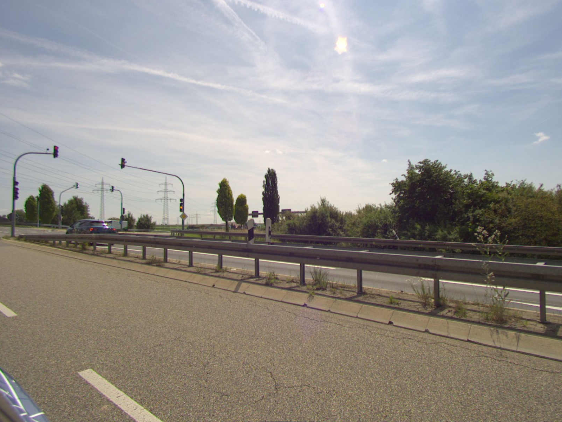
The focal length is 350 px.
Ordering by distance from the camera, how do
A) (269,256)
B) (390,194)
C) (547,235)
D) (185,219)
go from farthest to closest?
(185,219) > (390,194) > (547,235) > (269,256)

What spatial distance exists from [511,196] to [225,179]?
25.6m

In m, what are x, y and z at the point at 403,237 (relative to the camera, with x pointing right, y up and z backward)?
(6.81, -1.45, -19.39)

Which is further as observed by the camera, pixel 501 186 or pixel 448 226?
pixel 501 186

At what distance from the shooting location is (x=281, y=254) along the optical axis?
702 cm

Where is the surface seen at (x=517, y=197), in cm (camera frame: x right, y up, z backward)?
(1175, 65, -1724)

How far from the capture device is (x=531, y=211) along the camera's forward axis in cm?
1629

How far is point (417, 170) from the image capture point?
22.6 m

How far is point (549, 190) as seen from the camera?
1787 cm

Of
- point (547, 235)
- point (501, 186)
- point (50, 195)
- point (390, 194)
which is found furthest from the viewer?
point (50, 195)

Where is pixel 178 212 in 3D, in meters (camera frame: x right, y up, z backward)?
(-9.88, -0.19, -34.06)

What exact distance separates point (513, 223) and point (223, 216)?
25.3m

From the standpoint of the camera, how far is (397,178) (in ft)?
71.4

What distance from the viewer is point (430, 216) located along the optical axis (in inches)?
881

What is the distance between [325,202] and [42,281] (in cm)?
3031

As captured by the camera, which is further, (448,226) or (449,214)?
(449,214)

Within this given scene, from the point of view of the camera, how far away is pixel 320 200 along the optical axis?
36600 mm

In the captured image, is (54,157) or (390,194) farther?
(54,157)

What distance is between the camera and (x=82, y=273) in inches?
376

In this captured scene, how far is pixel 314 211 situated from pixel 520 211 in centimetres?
1672

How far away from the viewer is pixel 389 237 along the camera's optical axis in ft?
69.2

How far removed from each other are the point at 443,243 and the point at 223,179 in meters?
24.4

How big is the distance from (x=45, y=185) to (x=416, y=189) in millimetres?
82272
